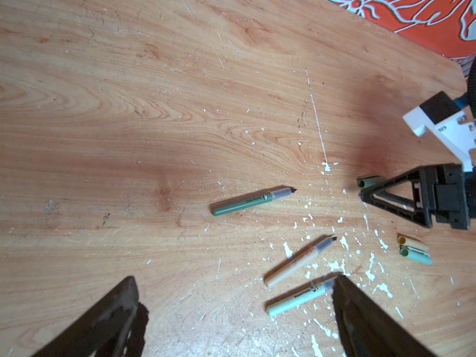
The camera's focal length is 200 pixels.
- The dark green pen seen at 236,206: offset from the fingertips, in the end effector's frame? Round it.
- Right 1 cm, down 6 cm, forward 14 cm.
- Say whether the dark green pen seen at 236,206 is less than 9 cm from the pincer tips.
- No.
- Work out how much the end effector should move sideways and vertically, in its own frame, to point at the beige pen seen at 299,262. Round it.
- Right 8 cm, down 12 cm.
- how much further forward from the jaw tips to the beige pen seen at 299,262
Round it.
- 12 cm.
